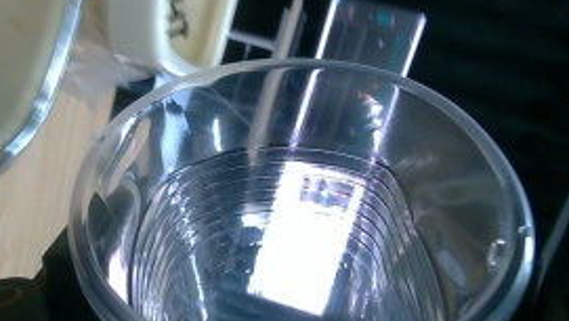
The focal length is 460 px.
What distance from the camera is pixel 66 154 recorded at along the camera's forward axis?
0.425 meters

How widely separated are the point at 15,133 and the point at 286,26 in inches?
54.40

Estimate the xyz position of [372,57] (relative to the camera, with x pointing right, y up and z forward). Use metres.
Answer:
(0.349, 0.416, 1.957)

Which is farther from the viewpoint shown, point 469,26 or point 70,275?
point 469,26

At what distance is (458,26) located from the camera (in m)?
2.106

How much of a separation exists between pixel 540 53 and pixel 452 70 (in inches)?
13.91

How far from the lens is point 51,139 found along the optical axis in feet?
1.274

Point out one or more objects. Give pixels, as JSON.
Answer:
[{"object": "clear plastic cup", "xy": [303, 254]}]

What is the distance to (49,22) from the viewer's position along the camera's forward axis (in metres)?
0.118

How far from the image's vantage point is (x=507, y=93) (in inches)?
86.58

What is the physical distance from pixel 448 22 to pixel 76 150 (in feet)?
6.456

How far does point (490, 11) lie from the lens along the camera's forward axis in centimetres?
208.8

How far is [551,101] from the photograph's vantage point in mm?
2205

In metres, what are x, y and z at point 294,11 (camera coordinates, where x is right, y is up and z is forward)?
(0.026, 0.457, 1.455)

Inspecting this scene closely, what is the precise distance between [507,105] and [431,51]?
0.432 m

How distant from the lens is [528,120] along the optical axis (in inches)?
88.03

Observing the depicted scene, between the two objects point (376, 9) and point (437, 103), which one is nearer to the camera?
point (437, 103)

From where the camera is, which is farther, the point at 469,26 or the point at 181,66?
the point at 469,26
